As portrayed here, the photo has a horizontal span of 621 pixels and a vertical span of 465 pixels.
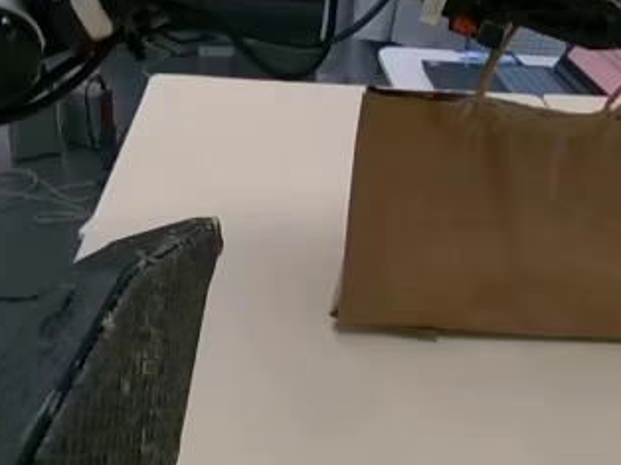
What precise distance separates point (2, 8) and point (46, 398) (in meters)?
0.31

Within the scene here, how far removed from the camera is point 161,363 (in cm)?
8.5

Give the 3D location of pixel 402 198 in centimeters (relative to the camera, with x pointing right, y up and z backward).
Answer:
(4.8, 1.8, -40.0)

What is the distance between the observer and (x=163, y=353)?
0.282 feet

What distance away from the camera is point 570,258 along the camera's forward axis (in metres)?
0.40

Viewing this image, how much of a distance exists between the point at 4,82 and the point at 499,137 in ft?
0.76

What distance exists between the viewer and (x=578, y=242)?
39.7 centimetres

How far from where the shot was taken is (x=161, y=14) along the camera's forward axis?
38.4 centimetres

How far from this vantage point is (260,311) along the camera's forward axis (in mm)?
431

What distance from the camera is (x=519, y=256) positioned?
15.78 inches

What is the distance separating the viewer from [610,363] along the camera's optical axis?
40.3 cm

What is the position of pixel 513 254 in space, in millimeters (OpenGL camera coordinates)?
(106, -11, -401)

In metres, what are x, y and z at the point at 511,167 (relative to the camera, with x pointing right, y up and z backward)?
(0.104, 0.034, -0.394)

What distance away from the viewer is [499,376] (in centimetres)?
39.5

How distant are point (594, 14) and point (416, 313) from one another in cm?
17.6

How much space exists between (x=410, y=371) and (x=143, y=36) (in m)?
0.21
